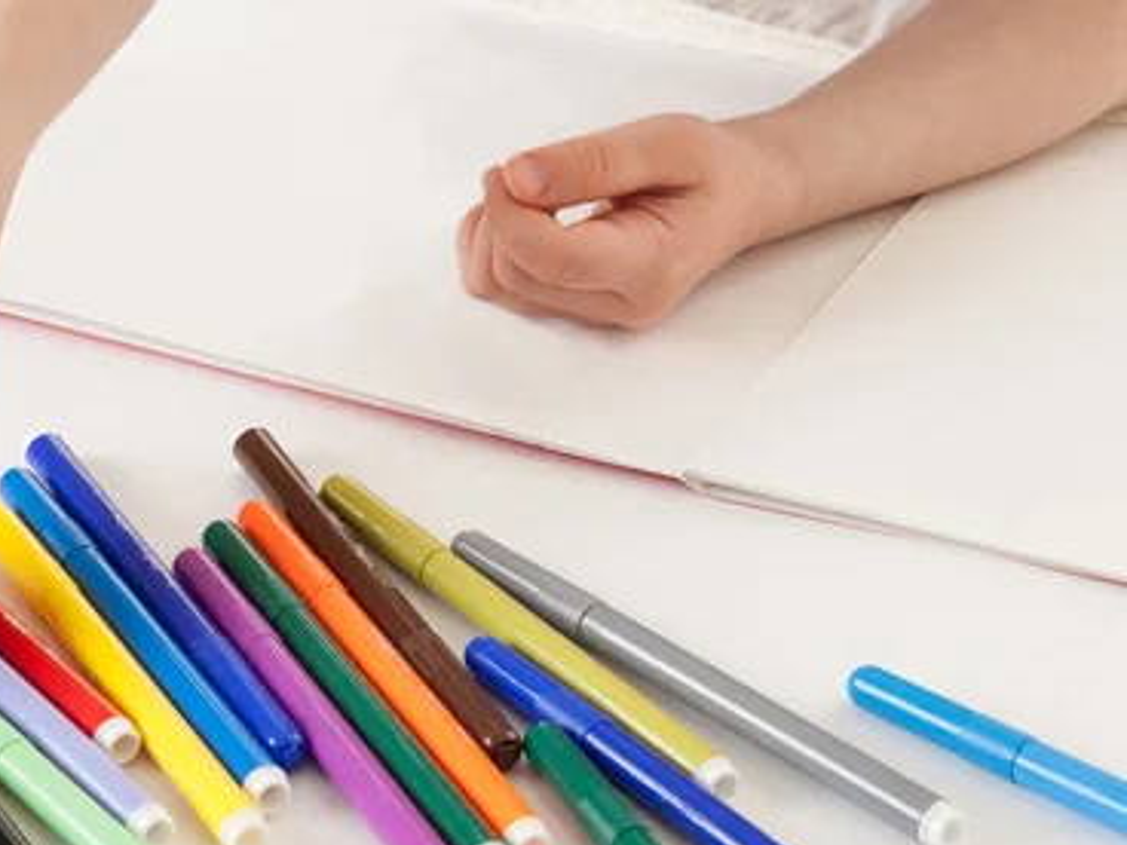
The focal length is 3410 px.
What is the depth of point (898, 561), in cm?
79.4
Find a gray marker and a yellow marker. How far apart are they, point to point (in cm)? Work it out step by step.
Gray marker: at (715, 693), depth: about 74.2 cm
Yellow marker: at (525, 632), depth: about 76.2 cm
Gap in the image plane: about 4.1 cm
Depth gap = 76.2 - 74.2 = 2.0 cm
Total distance = sqrt(gap in the image plane^2 + depth gap^2) = sqrt(4.1^2 + 2.0^2) = 4.6 cm
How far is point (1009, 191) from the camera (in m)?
0.927
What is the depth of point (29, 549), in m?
0.786
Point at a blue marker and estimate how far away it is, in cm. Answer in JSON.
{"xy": [718, 828], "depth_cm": 70.4}
